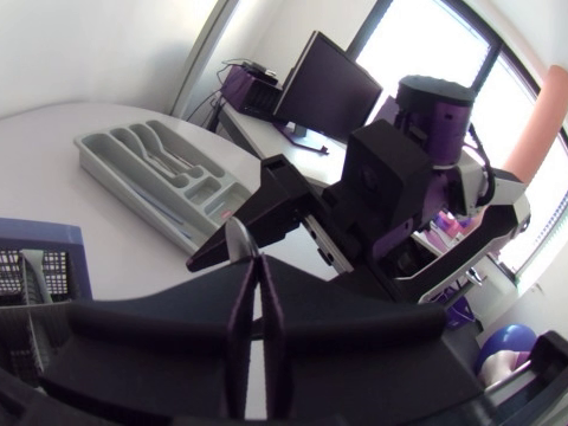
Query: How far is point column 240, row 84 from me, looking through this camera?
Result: around 122 cm
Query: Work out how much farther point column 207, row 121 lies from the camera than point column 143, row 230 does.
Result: around 101 cm
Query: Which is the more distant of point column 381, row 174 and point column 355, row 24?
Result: point column 355, row 24
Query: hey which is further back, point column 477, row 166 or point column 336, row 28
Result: point column 336, row 28
